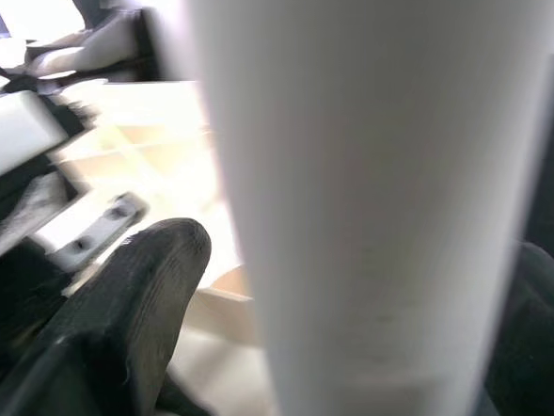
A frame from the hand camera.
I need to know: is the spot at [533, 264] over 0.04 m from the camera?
yes

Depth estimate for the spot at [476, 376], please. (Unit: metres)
about 0.072 m

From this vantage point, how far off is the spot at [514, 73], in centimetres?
about 4.6 cm

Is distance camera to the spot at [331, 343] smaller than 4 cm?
no

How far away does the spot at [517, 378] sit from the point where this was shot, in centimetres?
about 6.7 cm

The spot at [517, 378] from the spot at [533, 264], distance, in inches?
about 0.8 in

